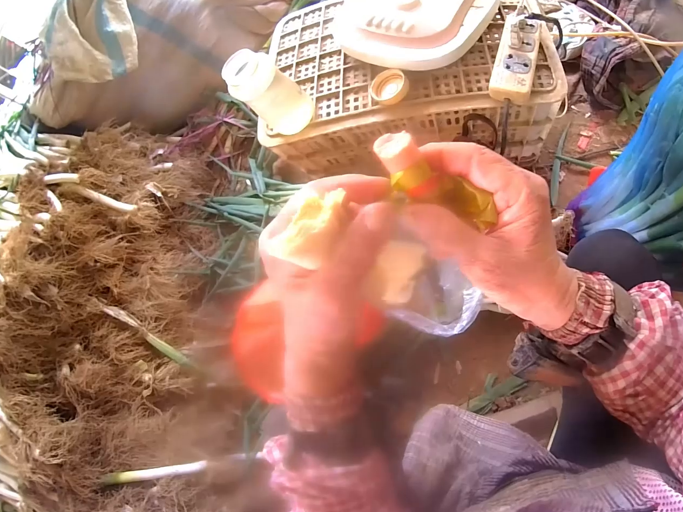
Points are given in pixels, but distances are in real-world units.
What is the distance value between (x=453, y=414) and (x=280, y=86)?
1.865ft

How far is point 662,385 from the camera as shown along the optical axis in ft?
0.463

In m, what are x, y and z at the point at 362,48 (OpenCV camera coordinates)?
(0.016, -0.335, 0.465)

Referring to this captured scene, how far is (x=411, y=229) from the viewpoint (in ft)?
0.552

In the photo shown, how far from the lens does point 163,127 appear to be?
920 millimetres

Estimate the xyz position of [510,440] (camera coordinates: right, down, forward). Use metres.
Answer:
(0.226, 0.266, 0.373)

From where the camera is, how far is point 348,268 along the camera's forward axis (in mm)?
175

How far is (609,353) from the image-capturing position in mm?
160

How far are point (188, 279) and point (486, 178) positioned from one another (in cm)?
85.1

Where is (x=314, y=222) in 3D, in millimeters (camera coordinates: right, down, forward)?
(-14, -16, 167)

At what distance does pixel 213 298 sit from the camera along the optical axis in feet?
2.890

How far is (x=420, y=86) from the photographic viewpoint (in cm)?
45.7

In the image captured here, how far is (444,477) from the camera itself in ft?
0.967

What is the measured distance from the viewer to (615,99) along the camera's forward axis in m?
0.542
